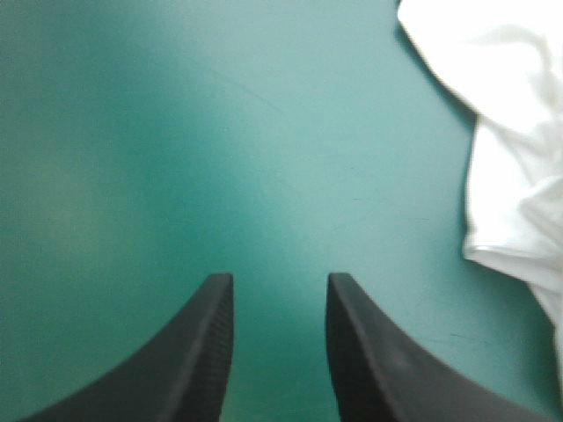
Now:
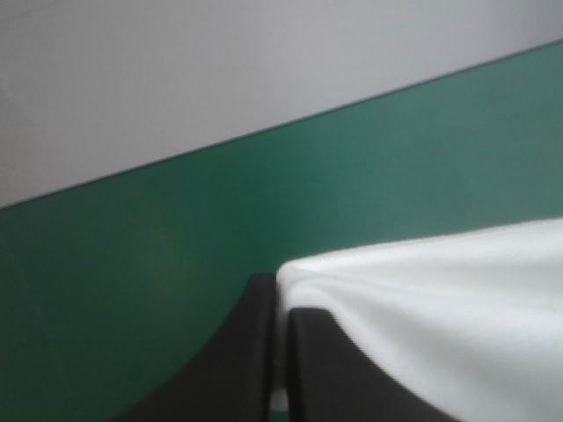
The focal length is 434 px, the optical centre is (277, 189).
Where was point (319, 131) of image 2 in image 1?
out of view
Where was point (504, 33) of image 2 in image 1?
out of view
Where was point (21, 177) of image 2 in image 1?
out of view
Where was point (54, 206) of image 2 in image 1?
out of view
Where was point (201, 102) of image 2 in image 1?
out of view
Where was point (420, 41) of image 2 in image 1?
out of view
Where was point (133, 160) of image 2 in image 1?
out of view
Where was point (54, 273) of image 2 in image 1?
out of view
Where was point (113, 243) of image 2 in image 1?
out of view
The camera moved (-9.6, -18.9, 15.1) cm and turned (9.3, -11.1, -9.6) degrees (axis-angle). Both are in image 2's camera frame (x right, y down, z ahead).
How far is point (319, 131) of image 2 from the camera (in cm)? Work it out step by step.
Match in image 1: out of view, so can't triangulate
Estimated depth ≈ 33.6 cm
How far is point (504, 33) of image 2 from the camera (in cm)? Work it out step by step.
Match in image 1: out of view, so can't triangulate
Estimated depth ≈ 33.2 cm
